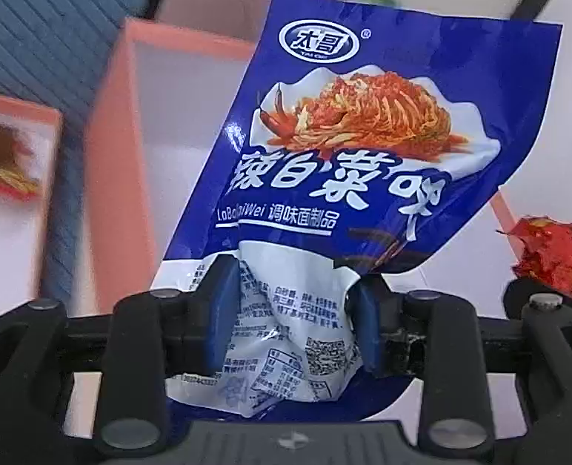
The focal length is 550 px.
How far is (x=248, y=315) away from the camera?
0.139m

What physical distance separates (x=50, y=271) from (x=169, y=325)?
0.297 metres

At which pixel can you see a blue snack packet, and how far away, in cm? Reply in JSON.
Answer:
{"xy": [364, 149], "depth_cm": 13.8}

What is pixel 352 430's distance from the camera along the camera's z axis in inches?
2.59

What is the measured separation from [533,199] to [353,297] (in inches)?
21.31

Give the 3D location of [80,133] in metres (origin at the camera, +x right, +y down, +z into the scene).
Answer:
(-0.164, -0.075, 0.419)

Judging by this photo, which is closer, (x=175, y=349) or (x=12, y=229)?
(x=175, y=349)

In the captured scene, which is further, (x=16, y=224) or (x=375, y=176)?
(x=16, y=224)

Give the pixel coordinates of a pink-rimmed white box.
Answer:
[134, 60]

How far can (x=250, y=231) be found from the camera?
5.57 inches

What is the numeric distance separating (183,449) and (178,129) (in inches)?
14.94

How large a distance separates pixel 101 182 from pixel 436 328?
297 mm

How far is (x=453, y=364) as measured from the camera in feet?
0.265

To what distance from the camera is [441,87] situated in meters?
0.135

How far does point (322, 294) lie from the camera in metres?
0.134

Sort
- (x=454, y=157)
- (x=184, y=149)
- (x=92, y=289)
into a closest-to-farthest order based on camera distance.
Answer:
(x=454, y=157) < (x=92, y=289) < (x=184, y=149)

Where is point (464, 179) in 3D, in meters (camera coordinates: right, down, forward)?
(0.044, -0.012, 0.132)

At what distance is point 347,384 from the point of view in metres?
0.135

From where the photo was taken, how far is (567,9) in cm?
55.7
